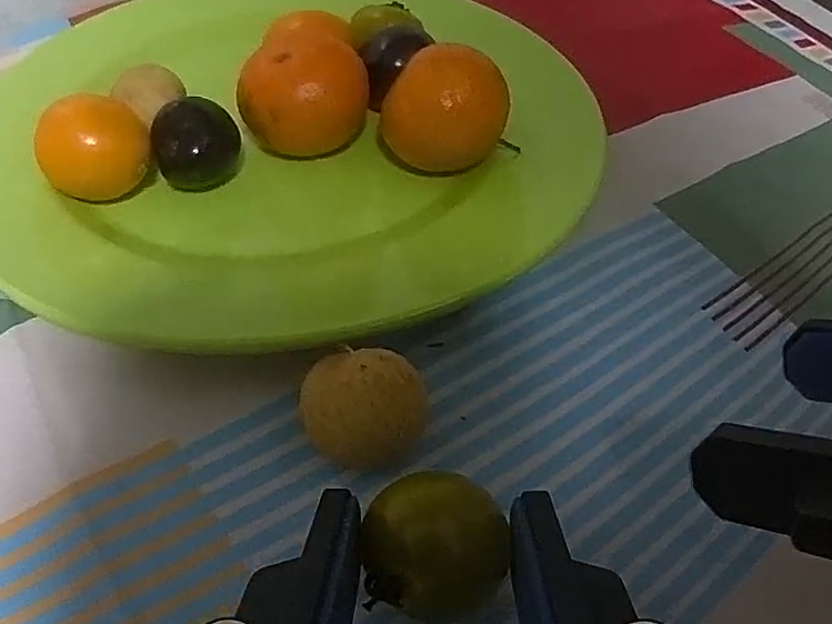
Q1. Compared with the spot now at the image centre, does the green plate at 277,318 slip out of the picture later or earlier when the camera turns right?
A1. earlier

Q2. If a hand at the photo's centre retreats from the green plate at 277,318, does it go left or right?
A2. right

